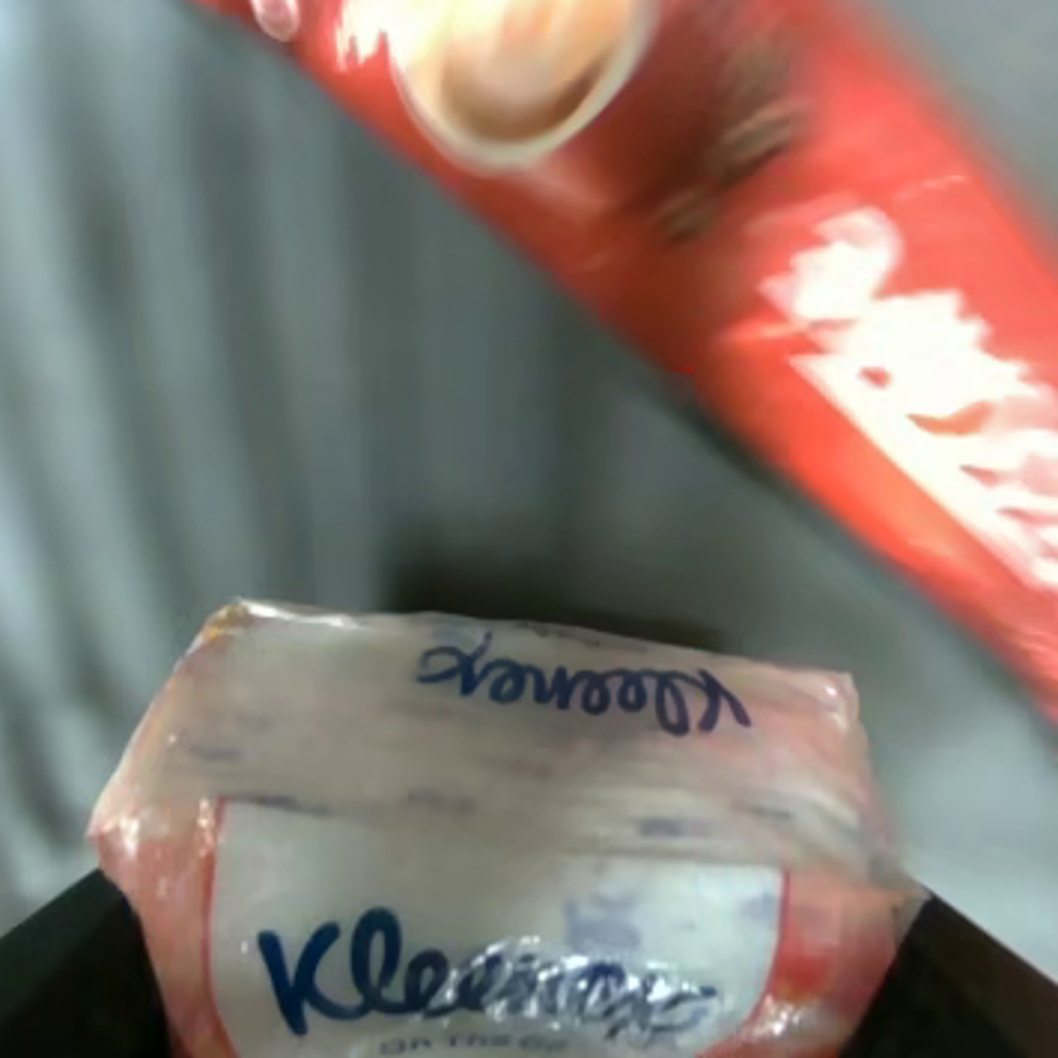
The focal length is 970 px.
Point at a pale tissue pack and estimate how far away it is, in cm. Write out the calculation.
Location: (481, 835)
Edges: (90, 830), (886, 830)
Span in pixels = 886 - 90 = 796 px
Actual span ≈ 5.8 cm
Distance = focal length × actual span / span in pixels = 970 × 5.8 / 796 = 7.1 cm
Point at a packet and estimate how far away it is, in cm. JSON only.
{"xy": [686, 132], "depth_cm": 6.7}
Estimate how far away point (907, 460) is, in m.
0.080
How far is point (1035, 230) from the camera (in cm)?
7.6
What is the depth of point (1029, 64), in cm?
7.5
